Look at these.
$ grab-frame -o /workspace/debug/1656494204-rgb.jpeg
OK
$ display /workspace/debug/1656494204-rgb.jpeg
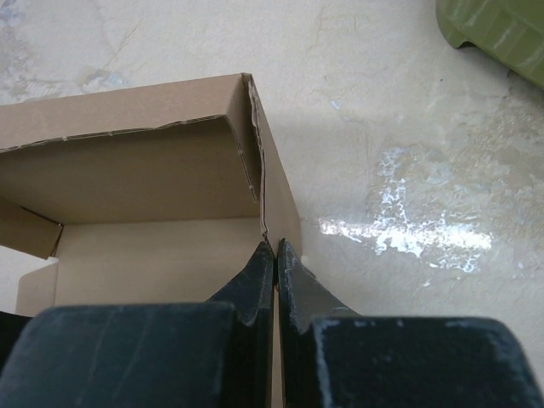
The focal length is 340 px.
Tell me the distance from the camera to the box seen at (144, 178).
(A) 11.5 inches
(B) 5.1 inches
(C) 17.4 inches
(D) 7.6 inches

D

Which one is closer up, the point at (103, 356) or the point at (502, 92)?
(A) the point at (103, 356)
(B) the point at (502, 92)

A

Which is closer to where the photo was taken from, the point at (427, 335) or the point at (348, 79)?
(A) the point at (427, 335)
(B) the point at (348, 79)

A

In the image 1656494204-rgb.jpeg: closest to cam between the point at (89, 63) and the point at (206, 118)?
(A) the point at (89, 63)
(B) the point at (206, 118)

B

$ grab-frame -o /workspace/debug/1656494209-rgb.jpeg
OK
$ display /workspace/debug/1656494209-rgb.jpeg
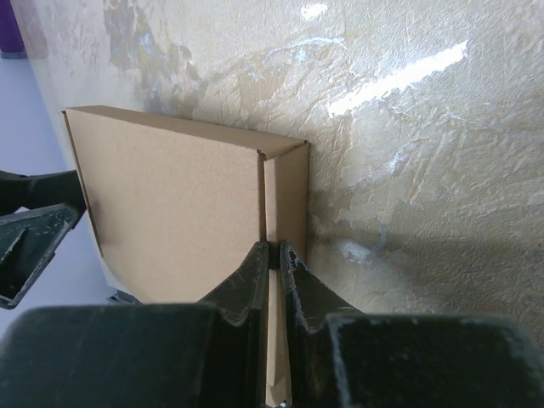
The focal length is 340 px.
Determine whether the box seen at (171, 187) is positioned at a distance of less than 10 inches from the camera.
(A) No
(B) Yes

B

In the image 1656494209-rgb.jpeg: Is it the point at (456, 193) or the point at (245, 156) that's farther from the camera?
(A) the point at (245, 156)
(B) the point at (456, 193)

A

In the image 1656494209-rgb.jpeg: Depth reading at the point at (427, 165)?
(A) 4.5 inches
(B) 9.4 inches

A

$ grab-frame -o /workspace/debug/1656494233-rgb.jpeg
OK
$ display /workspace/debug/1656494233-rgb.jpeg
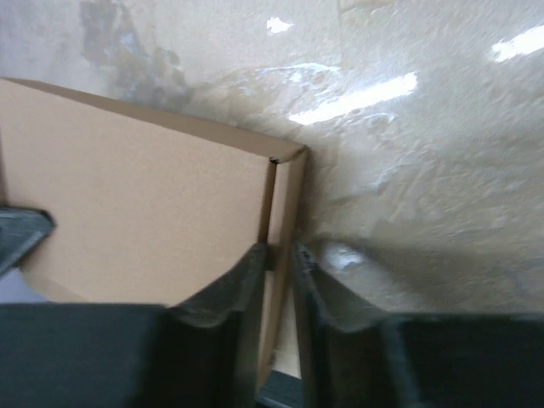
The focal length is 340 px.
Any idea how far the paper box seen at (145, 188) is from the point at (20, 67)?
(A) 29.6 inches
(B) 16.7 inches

B

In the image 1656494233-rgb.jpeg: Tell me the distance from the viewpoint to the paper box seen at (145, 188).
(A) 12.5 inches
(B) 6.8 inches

B

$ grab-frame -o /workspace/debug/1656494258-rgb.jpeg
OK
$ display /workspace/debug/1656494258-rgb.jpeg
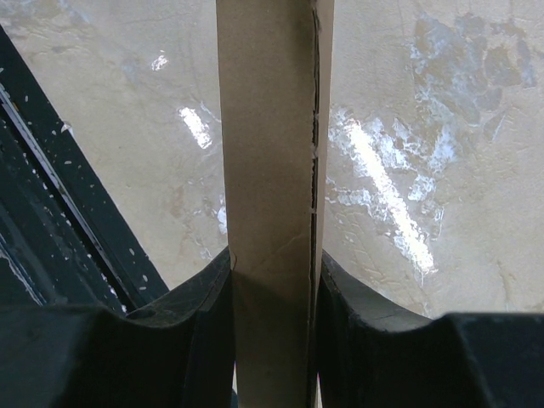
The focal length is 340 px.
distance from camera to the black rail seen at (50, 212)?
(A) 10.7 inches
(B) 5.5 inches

A

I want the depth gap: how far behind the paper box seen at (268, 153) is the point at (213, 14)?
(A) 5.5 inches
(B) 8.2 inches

A

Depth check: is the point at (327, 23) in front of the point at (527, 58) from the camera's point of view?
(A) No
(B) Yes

B

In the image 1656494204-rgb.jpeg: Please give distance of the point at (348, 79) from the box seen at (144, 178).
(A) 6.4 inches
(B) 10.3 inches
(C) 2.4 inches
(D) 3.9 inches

A

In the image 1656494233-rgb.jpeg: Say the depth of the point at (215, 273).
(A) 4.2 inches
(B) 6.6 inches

B

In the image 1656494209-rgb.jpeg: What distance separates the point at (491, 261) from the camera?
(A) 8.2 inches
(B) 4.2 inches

B

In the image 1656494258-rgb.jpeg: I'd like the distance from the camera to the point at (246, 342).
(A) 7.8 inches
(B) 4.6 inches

B

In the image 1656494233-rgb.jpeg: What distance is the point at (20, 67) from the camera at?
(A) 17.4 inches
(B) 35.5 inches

A

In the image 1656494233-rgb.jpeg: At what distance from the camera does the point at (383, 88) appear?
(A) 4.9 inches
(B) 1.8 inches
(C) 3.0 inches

A

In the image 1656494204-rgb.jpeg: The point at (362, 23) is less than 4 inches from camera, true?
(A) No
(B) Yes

A

